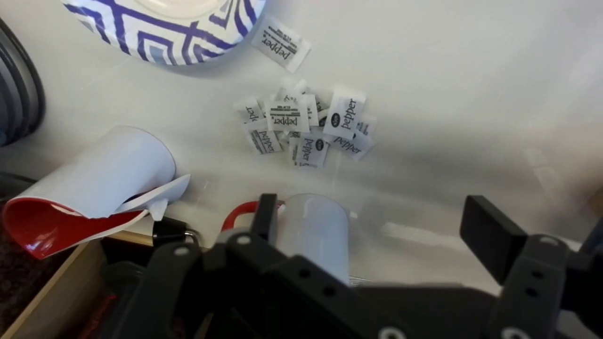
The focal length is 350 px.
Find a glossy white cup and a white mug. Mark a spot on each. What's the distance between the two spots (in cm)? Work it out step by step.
Glossy white cup: at (108, 165), depth ~ 27.9 cm
White mug: at (315, 230), depth ~ 29.3 cm
Gap across the image ~ 17.6 cm
Depth gap = 29.3 - 27.9 = 1.4 cm
Straight-line distance = sqrt(gap across the image**2 + depth gap**2) = sqrt(17.6**2 + 1.4**2) = 17.7 cm
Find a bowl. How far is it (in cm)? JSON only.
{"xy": [165, 35], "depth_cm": 23.8}
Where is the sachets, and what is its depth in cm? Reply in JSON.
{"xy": [289, 117], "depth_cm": 28.1}
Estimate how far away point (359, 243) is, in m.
0.371
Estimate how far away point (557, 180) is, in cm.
28.3
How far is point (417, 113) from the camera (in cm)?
26.7
